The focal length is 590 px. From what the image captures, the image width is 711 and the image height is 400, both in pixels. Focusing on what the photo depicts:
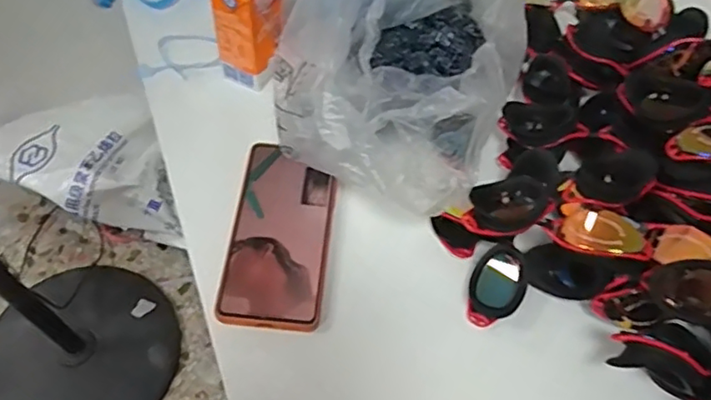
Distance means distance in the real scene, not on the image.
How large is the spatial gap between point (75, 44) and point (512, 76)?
0.958 metres

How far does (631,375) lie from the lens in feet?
1.418

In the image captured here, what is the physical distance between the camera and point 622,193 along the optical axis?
463 mm

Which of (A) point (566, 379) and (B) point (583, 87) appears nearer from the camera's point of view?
(A) point (566, 379)

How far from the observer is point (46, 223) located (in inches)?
53.67

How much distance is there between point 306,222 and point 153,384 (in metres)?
0.841

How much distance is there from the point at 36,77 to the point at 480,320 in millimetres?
1009

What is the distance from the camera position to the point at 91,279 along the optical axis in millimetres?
1262

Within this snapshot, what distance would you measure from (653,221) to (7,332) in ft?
4.021

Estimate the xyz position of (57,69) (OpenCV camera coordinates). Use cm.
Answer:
(-57.3, -25.1, 113.2)

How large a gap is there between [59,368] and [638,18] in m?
1.127

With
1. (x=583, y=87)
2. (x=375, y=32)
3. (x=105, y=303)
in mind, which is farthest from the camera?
(x=105, y=303)

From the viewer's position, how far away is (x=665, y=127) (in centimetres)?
46.9

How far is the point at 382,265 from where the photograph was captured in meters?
0.465

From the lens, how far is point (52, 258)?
1317mm

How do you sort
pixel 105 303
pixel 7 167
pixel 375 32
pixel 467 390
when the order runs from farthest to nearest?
pixel 105 303
pixel 7 167
pixel 375 32
pixel 467 390

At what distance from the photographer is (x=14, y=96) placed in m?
1.089

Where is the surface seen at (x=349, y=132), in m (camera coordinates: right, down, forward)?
(-0.004, -0.049, 0.420)

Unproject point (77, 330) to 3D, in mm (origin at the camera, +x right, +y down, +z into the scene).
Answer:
(-539, 253, 1139)

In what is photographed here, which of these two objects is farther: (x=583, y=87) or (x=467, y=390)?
(x=583, y=87)

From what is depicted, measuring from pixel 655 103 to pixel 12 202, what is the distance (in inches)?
54.20

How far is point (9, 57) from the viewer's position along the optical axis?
40.70 inches

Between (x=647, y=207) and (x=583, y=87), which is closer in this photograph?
(x=647, y=207)
